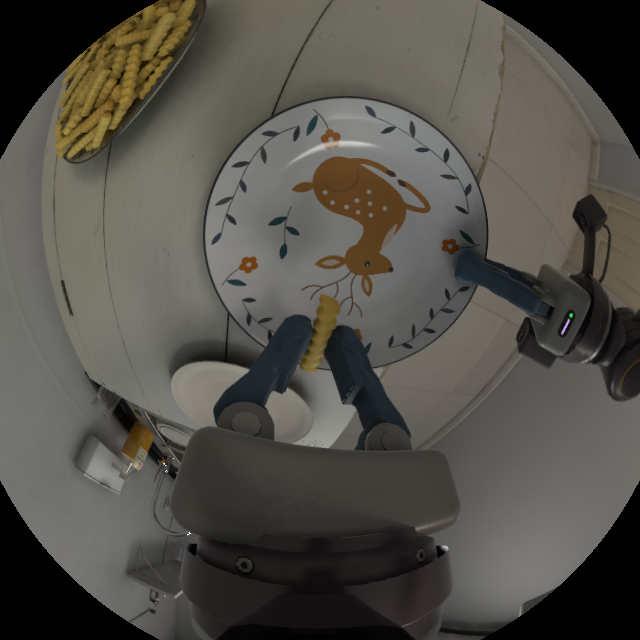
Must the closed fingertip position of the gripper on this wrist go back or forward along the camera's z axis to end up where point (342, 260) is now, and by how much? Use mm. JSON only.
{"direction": "forward", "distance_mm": 34}

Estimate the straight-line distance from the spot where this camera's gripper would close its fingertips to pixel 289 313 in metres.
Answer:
0.059

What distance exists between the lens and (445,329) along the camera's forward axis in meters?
0.159

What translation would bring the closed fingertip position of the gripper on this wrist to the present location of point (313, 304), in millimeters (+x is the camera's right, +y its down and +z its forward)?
(-4, -22, 54)

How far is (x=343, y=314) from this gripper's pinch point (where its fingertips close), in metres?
0.063

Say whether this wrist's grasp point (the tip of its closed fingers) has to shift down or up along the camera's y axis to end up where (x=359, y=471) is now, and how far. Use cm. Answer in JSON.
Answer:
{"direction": "down", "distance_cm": 2.6}

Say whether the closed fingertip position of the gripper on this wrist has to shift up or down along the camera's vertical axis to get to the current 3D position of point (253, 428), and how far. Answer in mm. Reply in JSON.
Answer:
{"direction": "down", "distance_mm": 23}

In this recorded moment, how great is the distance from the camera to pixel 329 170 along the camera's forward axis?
12.0 centimetres

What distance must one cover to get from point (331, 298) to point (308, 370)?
0.158ft

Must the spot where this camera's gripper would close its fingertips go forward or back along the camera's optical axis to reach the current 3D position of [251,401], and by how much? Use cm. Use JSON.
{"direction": "back", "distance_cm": 5.5}

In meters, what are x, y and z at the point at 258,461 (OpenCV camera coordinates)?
(-0.013, 0.030, 0.037)

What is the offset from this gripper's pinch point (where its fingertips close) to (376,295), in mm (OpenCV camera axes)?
(47, -29, 50)

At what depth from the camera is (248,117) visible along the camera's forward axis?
0.101 meters

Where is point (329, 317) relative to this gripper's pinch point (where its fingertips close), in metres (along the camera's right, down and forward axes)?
(0.006, -0.010, -0.014)

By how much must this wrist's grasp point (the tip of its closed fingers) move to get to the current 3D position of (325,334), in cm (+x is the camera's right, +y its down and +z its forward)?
(0.4, -0.1, -0.8)

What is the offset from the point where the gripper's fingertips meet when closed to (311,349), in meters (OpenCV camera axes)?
(-0.004, 0.007, -0.003)

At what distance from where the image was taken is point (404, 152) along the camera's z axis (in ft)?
0.341

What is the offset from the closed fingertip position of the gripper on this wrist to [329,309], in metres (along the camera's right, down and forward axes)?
(0.006, -0.014, -0.017)
